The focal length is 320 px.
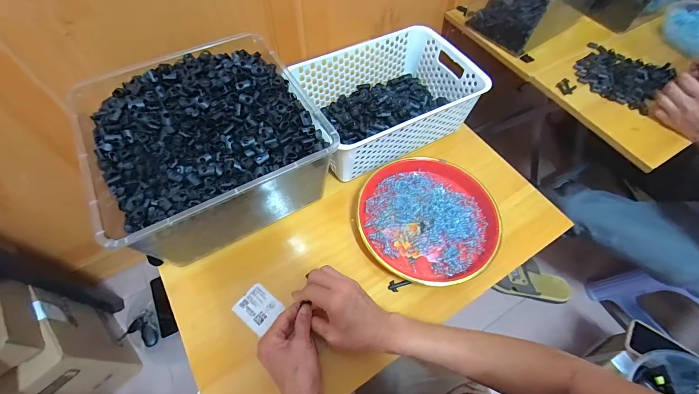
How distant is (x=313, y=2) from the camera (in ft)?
2.111

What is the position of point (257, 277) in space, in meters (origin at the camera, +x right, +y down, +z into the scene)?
(-0.143, 0.125, 0.494)

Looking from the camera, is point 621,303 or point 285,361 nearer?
point 285,361

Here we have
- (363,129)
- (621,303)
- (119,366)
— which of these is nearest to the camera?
(363,129)

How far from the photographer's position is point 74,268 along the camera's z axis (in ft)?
2.685

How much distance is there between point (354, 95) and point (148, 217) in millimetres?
414

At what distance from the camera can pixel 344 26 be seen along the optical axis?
28.58 inches

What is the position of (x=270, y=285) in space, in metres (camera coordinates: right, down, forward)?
(-0.124, 0.138, 0.501)

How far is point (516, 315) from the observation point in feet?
3.106

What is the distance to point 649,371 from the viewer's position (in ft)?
2.255

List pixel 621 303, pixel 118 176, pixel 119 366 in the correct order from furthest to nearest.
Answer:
pixel 621 303 → pixel 119 366 → pixel 118 176

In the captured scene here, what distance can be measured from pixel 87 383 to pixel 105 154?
2.152ft

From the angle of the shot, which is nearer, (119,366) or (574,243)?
(119,366)

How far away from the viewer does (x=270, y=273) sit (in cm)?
50.4

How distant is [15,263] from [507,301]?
1221 millimetres

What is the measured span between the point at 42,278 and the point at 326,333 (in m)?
0.756

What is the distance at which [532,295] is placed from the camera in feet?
3.037

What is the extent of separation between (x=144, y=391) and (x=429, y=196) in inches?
33.64

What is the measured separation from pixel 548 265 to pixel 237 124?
1045mm

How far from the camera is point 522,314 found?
3.076ft

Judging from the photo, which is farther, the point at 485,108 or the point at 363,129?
the point at 485,108

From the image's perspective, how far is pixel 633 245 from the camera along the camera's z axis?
0.701 metres

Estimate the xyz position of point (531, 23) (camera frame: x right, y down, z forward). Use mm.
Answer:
(402, -384, 704)
